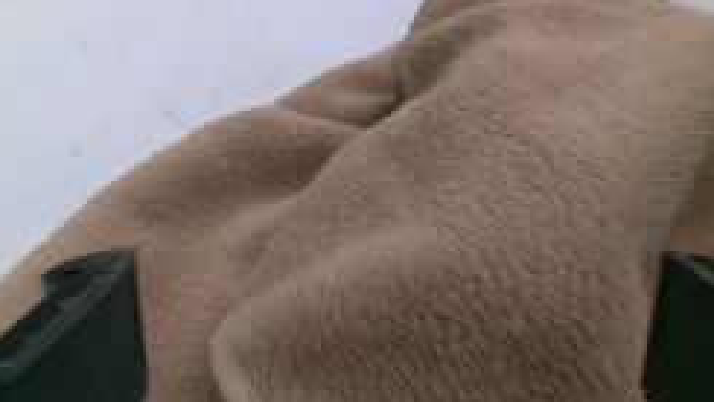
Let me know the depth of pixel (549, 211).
Around 144 mm.
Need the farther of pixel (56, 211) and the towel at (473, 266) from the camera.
Pixel (56, 211).
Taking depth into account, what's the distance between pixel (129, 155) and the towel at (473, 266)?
Around 169 mm.
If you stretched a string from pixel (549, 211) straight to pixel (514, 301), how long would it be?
Around 23 mm.
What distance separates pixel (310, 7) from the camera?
Around 349 mm.
